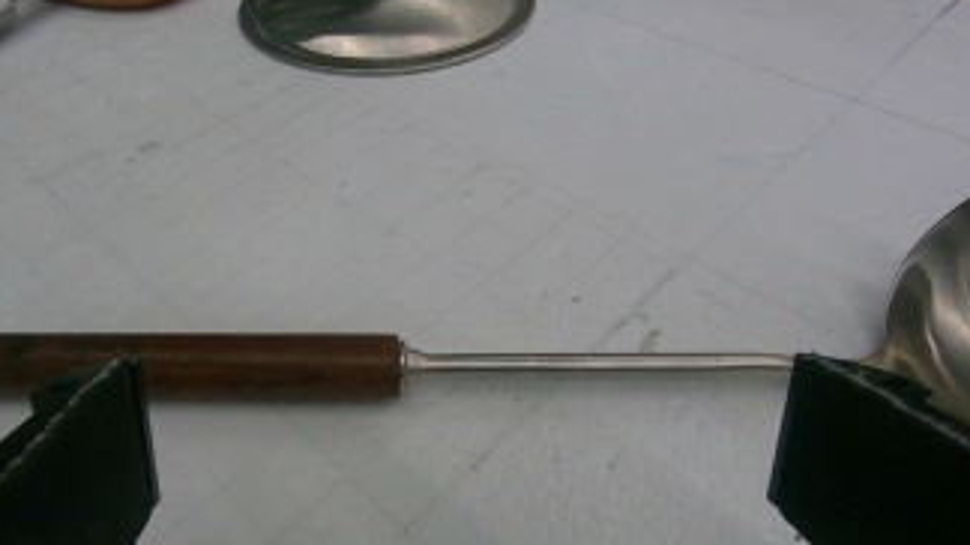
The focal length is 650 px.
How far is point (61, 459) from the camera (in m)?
0.07
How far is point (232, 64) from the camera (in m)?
0.29
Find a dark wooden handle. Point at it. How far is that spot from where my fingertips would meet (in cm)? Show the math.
Where the fingertips would meet: at (444, 389), depth ≈ 11.2 cm
Dark wooden handle: at (205, 366), depth ≈ 16.8 cm
Ahead = object depth - fingertip depth = 16.8 - 11.2 = 5.6 cm
Right of the fingertips ≈ -5.7 cm
Down from the fingertips ≈ -0.2 cm
Straight-line distance = √(ahead² + right² + down²) = √(5.6² + (-5.7)² + (-0.2)²) = 8.0 cm
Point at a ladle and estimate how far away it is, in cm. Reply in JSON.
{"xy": [953, 345], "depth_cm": 15.7}
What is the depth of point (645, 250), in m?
0.21
